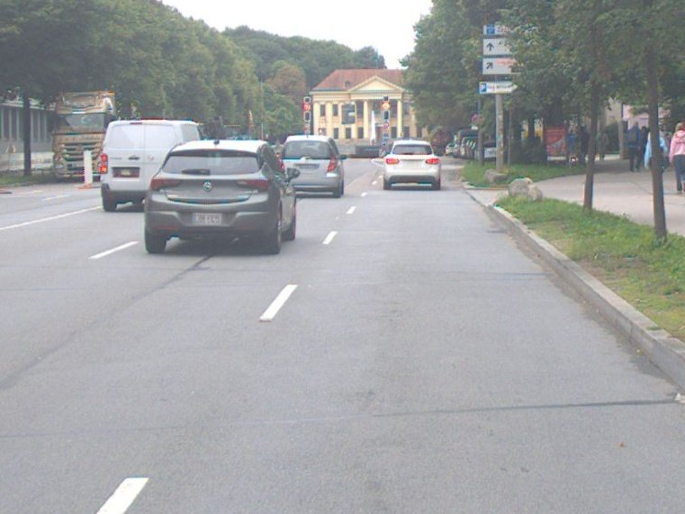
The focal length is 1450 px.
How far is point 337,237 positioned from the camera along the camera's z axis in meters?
21.5

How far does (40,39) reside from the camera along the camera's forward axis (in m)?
65.1

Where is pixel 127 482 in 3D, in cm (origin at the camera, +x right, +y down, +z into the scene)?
(-94, 93, 654)

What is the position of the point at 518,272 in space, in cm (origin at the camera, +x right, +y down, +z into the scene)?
(196, 17, 1620)

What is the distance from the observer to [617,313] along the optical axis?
12278mm

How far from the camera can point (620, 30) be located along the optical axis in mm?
15827

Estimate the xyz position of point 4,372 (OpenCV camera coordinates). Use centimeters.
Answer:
(-215, 70, 959)

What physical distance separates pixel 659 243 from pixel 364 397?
8.13 metres

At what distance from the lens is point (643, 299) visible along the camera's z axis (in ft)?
39.6

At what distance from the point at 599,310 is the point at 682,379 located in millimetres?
3561

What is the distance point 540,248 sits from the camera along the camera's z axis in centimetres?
1926

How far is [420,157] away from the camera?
43.5m

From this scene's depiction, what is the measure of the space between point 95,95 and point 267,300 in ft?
174

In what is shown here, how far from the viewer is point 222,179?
60.5 feet

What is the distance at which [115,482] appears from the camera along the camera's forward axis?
257 inches
